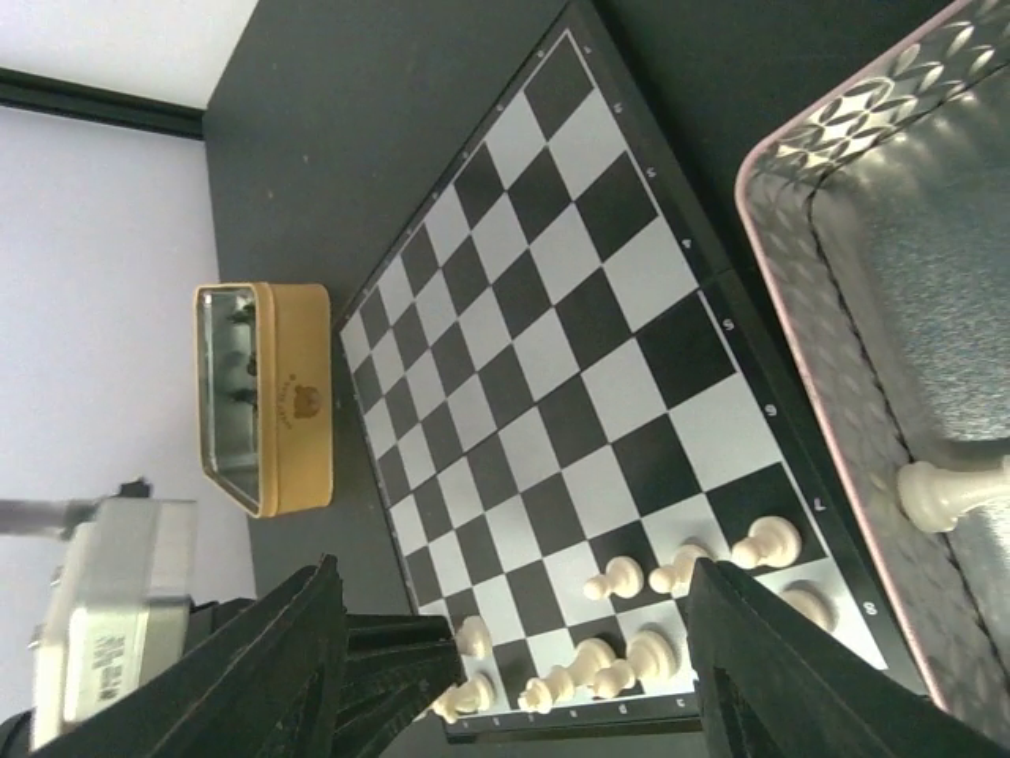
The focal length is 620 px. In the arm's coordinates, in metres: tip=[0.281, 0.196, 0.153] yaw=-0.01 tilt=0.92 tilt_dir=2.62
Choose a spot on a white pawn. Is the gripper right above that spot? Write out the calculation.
White pawn: at (774, 544)
Where the gripper would land: (854, 476)
Error right in the image ≈ -0.019 m
Error up in the image ≈ -0.023 m
Image right, in the arm's axes = (cos(yaw), sin(yaw)) = (cos(-0.01), sin(-0.01)) = (1.000, -0.010)
Image up, in the arm's axes = (-sin(yaw), cos(yaw)) = (0.010, 1.000)
Move = error right × image right + error up × image up = -0.019 × (1.000, -0.010) + (-0.023) × (0.010, 1.000) = (-0.019, -0.023) m
New position = tip + move = (0.281, 0.196) + (-0.019, -0.023) = (0.262, 0.173) m
Length of the move = √((-0.019)² + (-0.023)²) = 0.030 m
Lined up (within 0.02 m)? 0.030 ≥ 0.02, so no
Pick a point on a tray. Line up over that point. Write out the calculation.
Tray: at (875, 201)
Where the gripper would land: (854, 476)
Error right in the image ≈ 0.001 m
Error up in the image ≈ 0.081 m
Image right, in the arm's axes = (cos(yaw), sin(yaw)) = (cos(-0.01), sin(-0.01)) = (1.000, -0.010)
Image up, in the arm's axes = (-sin(yaw), cos(yaw)) = (0.010, 1.000)
Move = error right × image right + error up × image up = 0.001 × (1.000, -0.010) + 0.081 × (0.010, 1.000) = (0.002, 0.081) m
New position = tip + move = (0.281, 0.196) + (0.002, 0.081) = (0.283, 0.277) m
Length of the move = √(0.002² + 0.081²) = 0.081 m
Lined up already (within 0.02 m)? 0.081 ≥ 0.02, so no
